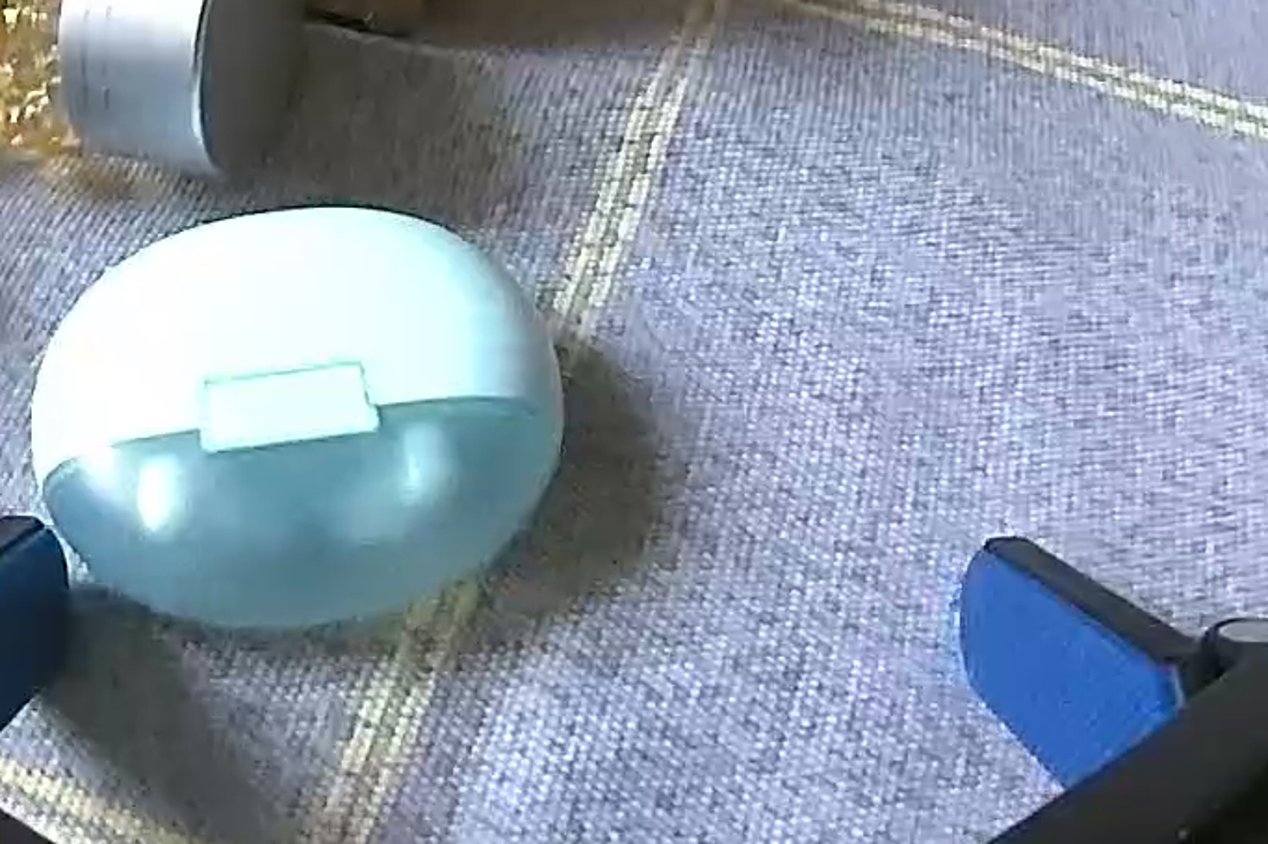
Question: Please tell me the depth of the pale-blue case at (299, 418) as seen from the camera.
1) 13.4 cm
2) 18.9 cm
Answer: 1

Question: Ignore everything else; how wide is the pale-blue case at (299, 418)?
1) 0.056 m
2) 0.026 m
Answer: 1

